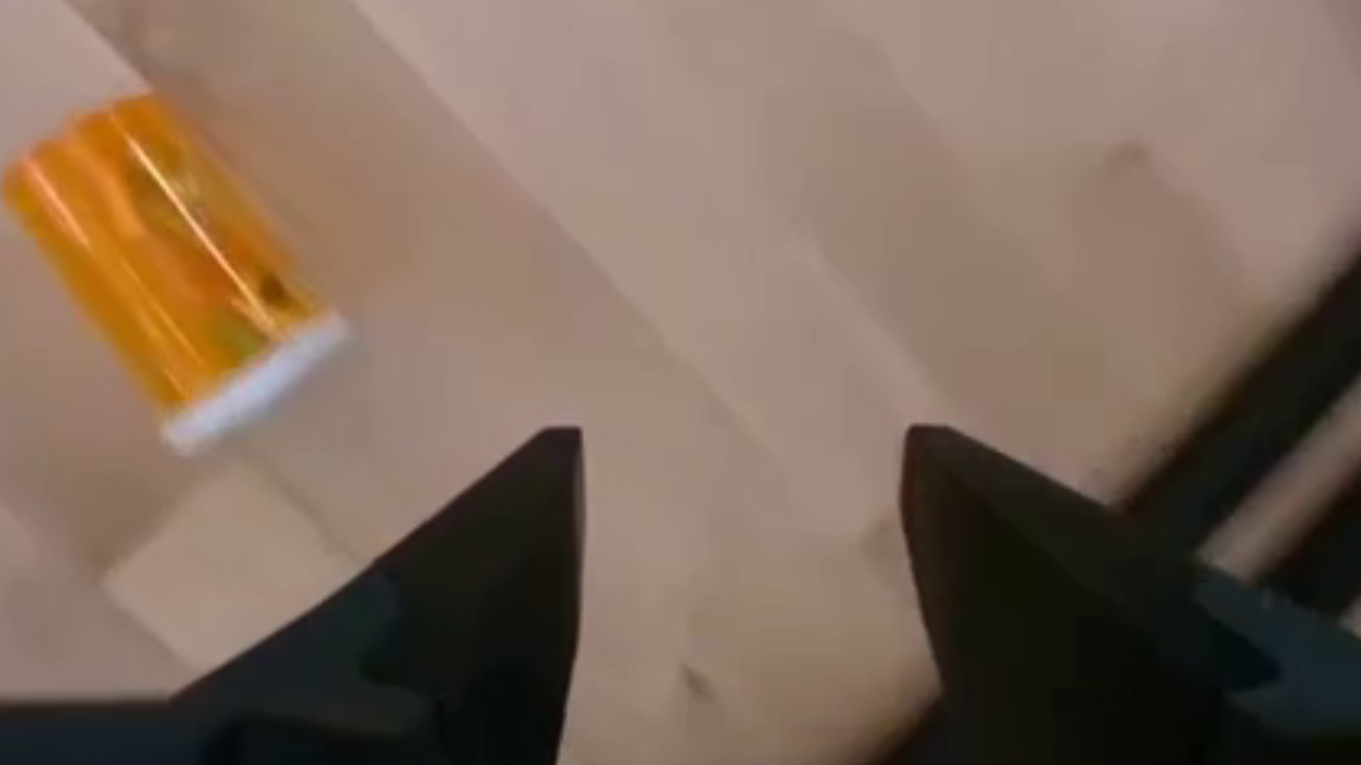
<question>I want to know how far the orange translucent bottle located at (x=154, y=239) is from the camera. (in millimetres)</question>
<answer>215 mm.</answer>
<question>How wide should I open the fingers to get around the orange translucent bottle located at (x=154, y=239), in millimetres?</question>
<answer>40 mm.</answer>
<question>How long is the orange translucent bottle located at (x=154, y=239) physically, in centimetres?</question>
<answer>7.4 cm.</answer>
